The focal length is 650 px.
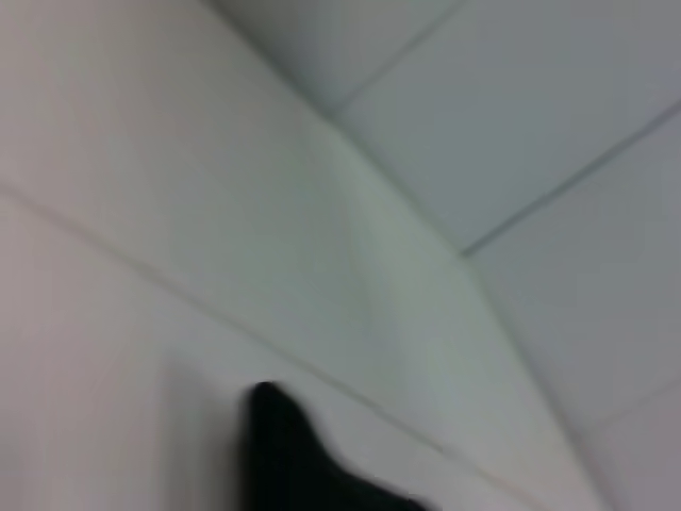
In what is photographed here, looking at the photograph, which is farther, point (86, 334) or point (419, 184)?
point (419, 184)

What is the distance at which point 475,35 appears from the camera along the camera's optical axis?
913 millimetres

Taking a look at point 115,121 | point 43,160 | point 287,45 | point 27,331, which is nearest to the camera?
point 27,331

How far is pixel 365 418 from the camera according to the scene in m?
0.455

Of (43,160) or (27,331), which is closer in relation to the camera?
(27,331)

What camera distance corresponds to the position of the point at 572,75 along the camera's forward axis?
951mm

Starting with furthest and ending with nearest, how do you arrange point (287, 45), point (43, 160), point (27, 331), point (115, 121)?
point (287, 45), point (115, 121), point (43, 160), point (27, 331)

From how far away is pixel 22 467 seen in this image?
0.697ft

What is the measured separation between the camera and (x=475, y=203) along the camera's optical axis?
109.2 cm

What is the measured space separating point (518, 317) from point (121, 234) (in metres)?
0.788

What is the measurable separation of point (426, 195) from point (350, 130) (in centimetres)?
17.9

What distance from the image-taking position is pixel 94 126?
40.0 cm

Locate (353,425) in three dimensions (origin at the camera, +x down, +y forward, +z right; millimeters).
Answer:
(111, 433, 14)

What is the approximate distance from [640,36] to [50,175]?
85.0 centimetres

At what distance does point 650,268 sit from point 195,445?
81.3 centimetres

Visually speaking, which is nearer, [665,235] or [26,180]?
[26,180]

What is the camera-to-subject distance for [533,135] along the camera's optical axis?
1.022 metres

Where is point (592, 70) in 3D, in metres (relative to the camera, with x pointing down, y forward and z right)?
(-0.271, 0.942, 0.372)

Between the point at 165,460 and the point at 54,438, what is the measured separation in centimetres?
5.2

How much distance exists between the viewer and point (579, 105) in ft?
3.274

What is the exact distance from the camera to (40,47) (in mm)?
403

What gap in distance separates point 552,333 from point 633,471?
22.0cm

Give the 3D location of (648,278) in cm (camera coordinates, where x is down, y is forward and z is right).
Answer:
(2.7, 91.7, 44.2)
